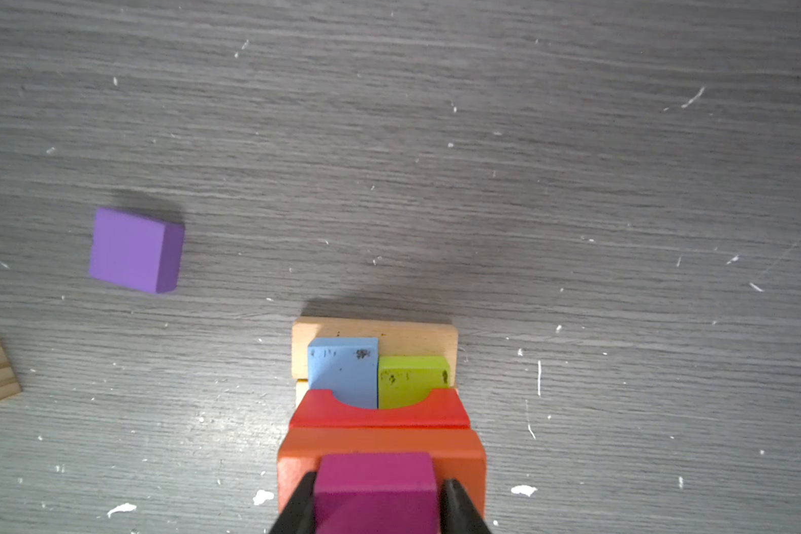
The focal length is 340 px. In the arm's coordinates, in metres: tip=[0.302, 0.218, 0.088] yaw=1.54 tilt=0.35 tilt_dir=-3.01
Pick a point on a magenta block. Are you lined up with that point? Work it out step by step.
Magenta block: pixel (376, 525)
Spot straight below the gripper: (382, 494)
Error right in the image: about -0.001 m
Error up in the image: about 0.001 m
Image right, in the arm's axes = (cos(yaw), sin(yaw)) = (cos(1.54), sin(1.54)) = (0.031, 1.000)
Image up, in the arm's axes = (-sin(yaw), cos(yaw)) = (-1.000, 0.031)
Move = error right * image right + error up * image up = -0.001 * (0.031, 1.000) + 0.001 * (-1.000, 0.031) = (-0.001, -0.001) m
New position = tip + move = (0.302, 0.218) + (-0.001, -0.001) = (0.301, 0.217) m
Length of the move = sqrt((-0.001)^2 + (-0.001)^2) = 0.001 m
Lined up (within 0.02 m)? 0.001 < 0.02, so yes
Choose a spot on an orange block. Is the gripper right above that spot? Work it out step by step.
Orange block: pixel (382, 441)
Spot straight below the gripper: (382, 494)
Error right in the image: about 0.000 m
Error up in the image: about 0.010 m
Image right, in the arm's axes = (cos(yaw), sin(yaw)) = (cos(1.54), sin(1.54)) = (0.031, 1.000)
Image up, in the arm's axes = (-sin(yaw), cos(yaw)) = (-1.000, 0.031)
Move = error right * image right + error up * image up = 0.000 * (0.031, 1.000) + 0.010 * (-1.000, 0.031) = (-0.010, 0.000) m
New position = tip + move = (0.302, 0.218) + (-0.010, 0.000) = (0.292, 0.218) m
Length of the move = sqrt((-0.010)^2 + 0.000^2) = 0.010 m
Lined up (within 0.02 m)? 0.010 < 0.02, so yes
